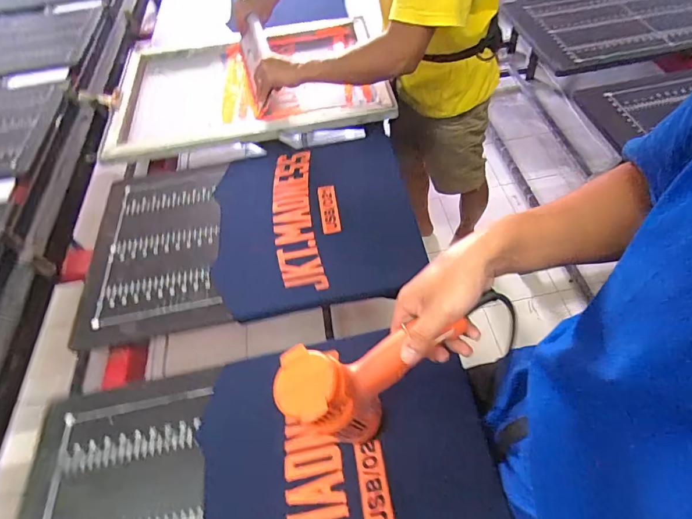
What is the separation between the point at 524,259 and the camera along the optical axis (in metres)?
0.381

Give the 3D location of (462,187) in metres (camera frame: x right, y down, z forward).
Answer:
(0.399, -0.246, 1.379)

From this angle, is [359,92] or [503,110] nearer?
[359,92]

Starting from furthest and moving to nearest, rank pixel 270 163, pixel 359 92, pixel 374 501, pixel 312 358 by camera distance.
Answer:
pixel 359 92, pixel 270 163, pixel 374 501, pixel 312 358

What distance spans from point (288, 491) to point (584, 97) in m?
1.035

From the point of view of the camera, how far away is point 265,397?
603 mm

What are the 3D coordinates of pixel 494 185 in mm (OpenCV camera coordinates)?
(781, -385, 2105)

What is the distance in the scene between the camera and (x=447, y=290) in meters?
0.360

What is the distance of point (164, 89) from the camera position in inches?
51.39

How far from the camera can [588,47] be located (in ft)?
3.436

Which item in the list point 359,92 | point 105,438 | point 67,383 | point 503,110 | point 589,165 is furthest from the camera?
point 503,110

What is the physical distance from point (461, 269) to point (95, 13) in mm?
1808

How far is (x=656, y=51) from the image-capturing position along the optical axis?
102.8 cm

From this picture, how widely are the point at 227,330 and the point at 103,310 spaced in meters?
0.218

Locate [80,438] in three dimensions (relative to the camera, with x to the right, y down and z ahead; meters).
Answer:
(-0.365, 0.248, 0.612)

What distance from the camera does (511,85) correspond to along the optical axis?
2.482 m

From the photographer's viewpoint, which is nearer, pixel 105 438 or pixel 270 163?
pixel 105 438

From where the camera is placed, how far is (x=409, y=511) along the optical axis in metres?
0.507

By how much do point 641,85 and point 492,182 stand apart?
3.734ft

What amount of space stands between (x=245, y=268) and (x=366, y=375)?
1.325 ft

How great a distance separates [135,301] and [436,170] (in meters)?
0.917

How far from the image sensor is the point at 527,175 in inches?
80.07

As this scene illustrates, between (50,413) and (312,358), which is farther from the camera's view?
(50,413)
